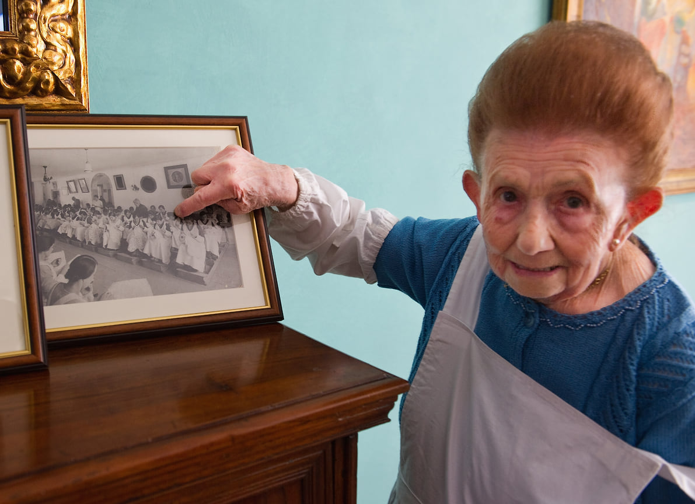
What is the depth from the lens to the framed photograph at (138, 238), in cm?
71.9
